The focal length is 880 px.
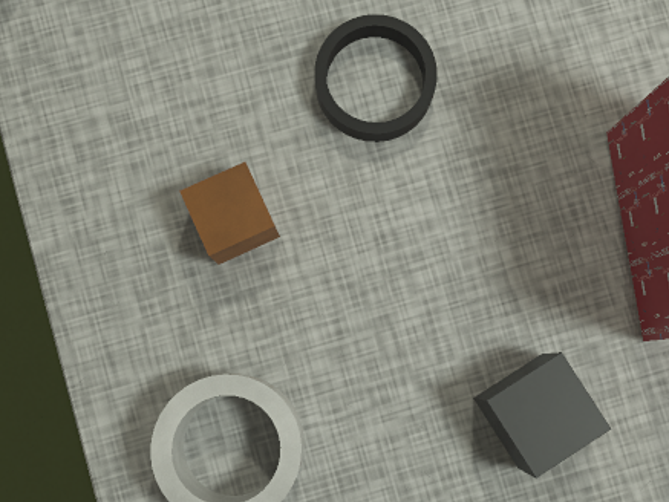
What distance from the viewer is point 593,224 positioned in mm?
679

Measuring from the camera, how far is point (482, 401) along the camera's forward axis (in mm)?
620

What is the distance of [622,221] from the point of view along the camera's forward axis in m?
0.678

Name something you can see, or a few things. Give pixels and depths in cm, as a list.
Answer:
- block [230, 213]: 63.0 cm
- cube [542, 413]: 59.8 cm

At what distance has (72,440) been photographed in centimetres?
147.1

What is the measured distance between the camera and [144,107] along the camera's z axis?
2.280ft

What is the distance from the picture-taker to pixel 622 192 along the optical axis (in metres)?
0.669

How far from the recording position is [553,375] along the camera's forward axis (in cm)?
60.1
